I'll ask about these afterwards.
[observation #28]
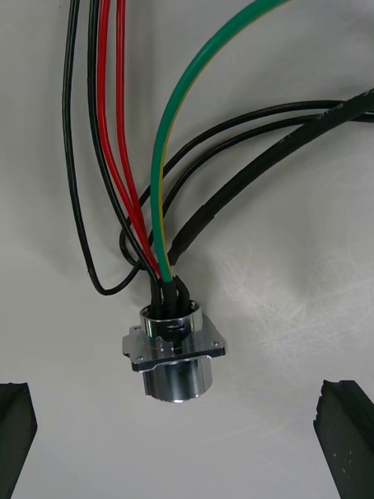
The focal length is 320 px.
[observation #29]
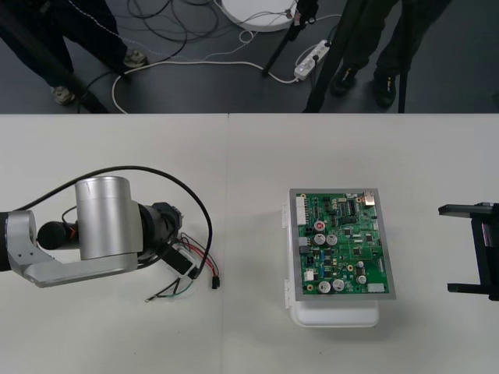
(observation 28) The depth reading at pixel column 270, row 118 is 4 in.
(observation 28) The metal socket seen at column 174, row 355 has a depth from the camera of 4 in.
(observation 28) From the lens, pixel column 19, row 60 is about 4 in away.
